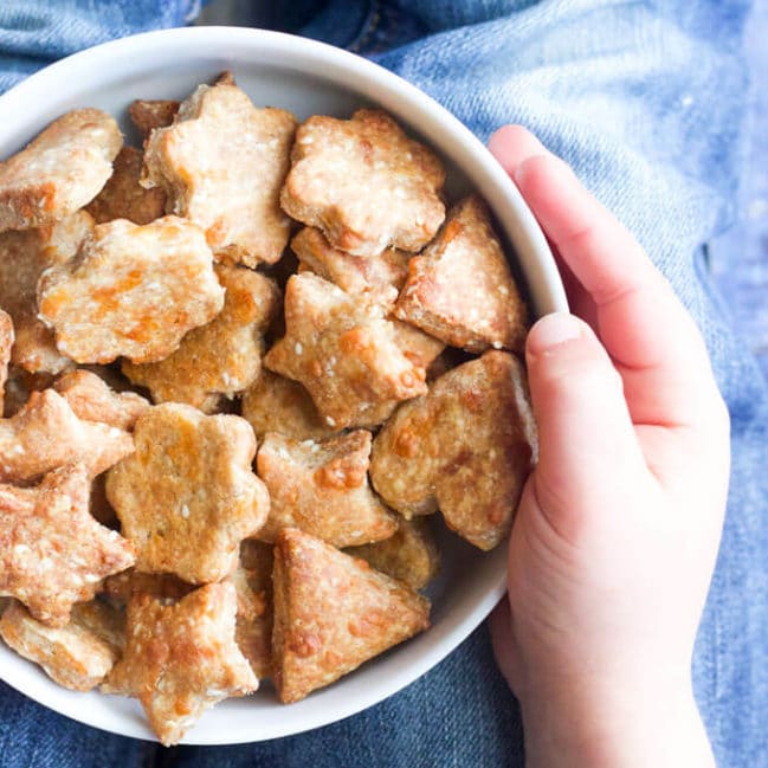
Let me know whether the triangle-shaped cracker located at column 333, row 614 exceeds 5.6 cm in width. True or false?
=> False.
